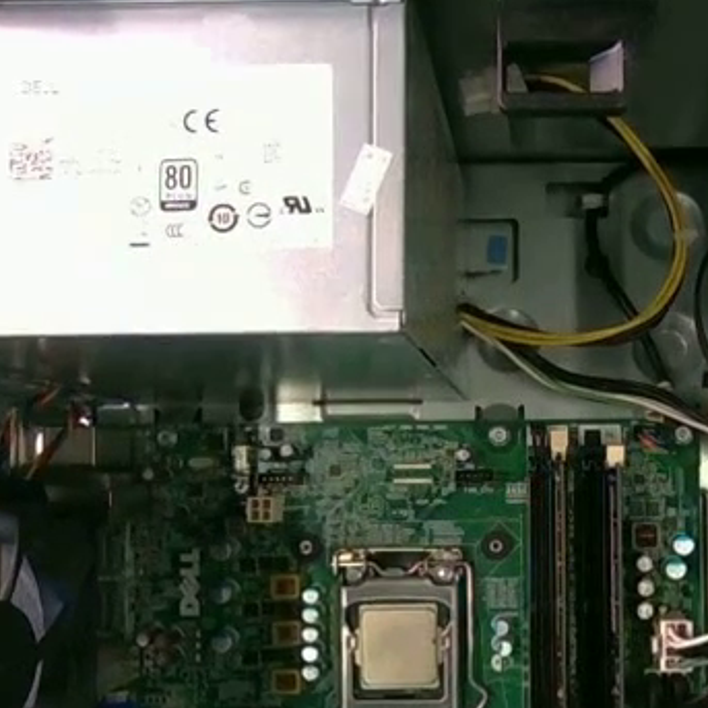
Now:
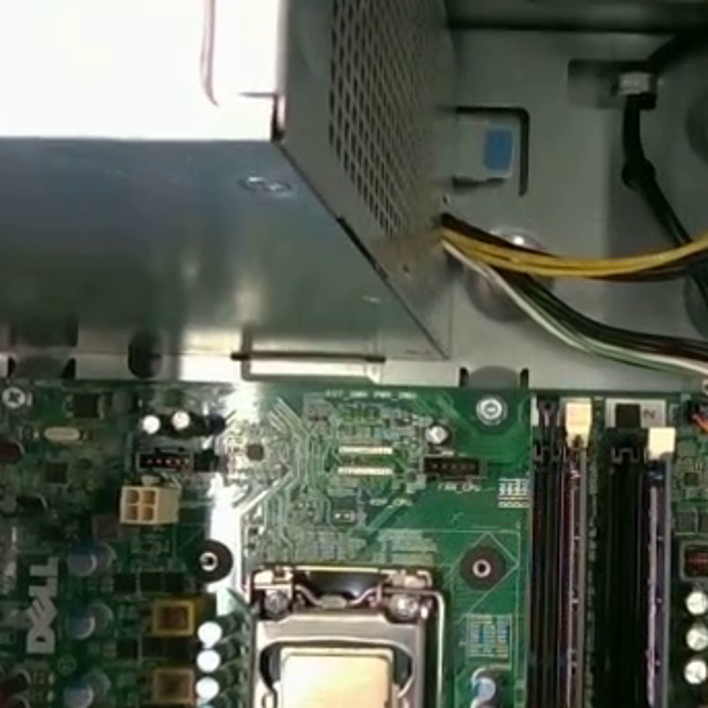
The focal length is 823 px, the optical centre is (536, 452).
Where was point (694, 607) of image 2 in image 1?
[643, 567]
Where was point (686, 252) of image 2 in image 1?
[628, 327]
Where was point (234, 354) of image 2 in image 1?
[315, 401]
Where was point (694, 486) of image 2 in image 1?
[642, 484]
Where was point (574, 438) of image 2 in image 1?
[556, 454]
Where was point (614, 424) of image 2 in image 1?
[583, 443]
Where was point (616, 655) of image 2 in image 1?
[590, 602]
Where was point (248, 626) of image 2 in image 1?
[335, 591]
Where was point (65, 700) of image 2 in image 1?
[211, 646]
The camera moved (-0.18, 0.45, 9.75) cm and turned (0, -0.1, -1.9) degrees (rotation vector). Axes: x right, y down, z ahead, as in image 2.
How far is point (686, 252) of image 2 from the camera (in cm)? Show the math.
Same point in image 1: (628, 327)
Lens distortion: small
With the camera's turn undone = (628, 327) rotated by (0, 0.1, 1.9) degrees = (634, 330)
Shift in y = 330 - 252 = 78 px
Pixels from centre = 330 - 452 = -122 px
Depth = (focal length × move down - pixels from centre × move ahead) / shift = (823 × 0.45 - (-122) × 9.75) / 78 = (370.35 - (-1189.5)) / 78 = 1559.85 / 78 = 20.0 cm
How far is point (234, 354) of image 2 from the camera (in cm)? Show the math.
Same point in image 1: (315, 401)
Lens distortion: small
With the camera's turn undone = (315, 401) rotated by (0, 0.1, 1.9) degrees = (318, 394)
Shift in x = 318 - 234 = 84 px
Pixels from centre = 318 - 536 = -218 px
Depth = (focal length × move right - pixels from centre × move ahead) / shift = (823 × (-0.18) - (-218) × 9.75) / 84 = (-148.14 - (-2125.5)) / 84 = 1977.36 / 84 = 23.5 cm
